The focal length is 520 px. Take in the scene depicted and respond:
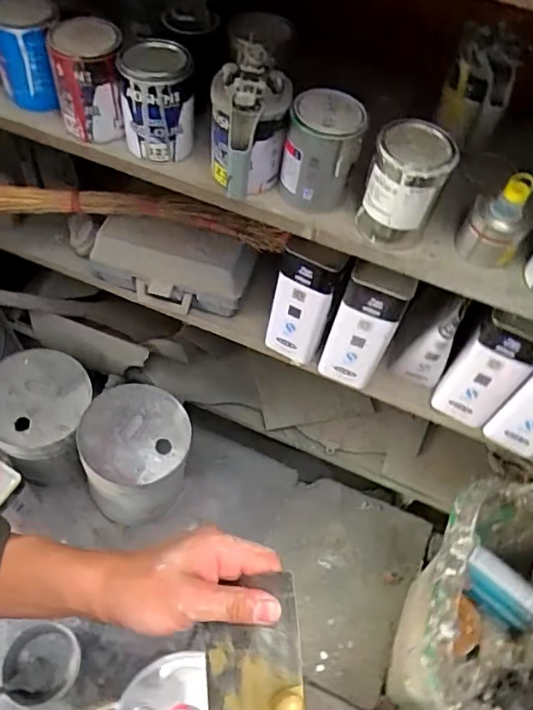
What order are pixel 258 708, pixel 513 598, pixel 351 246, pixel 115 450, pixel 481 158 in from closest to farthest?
pixel 258 708, pixel 351 246, pixel 481 158, pixel 513 598, pixel 115 450

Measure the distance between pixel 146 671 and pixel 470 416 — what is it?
77.1cm

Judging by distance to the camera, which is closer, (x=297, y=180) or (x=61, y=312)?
(x=297, y=180)

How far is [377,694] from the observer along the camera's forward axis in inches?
47.55

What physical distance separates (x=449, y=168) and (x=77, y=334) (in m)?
1.006

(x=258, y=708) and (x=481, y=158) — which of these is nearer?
(x=258, y=708)

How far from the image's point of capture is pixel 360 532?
1455 mm

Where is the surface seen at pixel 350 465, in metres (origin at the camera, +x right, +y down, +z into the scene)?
(0.223, 0.293, 1.372)

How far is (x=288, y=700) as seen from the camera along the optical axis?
0.969ft

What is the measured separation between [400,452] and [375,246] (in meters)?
0.765

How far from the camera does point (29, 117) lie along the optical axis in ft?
2.630

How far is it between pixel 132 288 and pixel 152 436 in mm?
369

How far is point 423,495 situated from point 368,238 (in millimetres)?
844

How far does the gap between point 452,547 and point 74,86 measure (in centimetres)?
92.1

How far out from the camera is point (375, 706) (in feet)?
3.927

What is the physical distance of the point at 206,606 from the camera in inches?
12.19

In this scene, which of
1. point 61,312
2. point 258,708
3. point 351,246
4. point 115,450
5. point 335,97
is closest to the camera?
point 258,708

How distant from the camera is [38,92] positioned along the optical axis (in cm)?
78.3

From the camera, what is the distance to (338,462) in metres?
1.382

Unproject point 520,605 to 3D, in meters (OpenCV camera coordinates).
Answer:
(0.476, 0.471, 0.973)

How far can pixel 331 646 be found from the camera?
1.285m

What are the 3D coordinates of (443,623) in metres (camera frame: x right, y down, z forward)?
(0.278, 0.423, 0.811)

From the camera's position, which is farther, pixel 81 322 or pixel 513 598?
pixel 81 322
